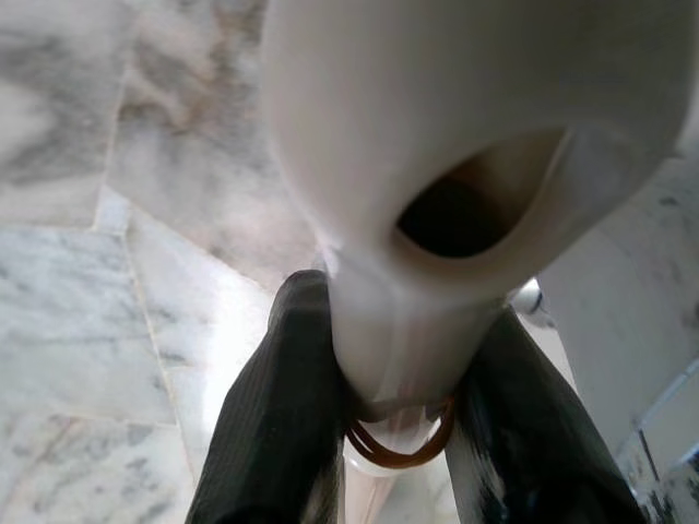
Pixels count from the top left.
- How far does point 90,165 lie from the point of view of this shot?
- 64.1 centimeters
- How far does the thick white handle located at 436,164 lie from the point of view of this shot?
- 5.5 centimeters
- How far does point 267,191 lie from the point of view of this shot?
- 62.8 centimeters
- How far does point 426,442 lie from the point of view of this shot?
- 7.6 centimeters
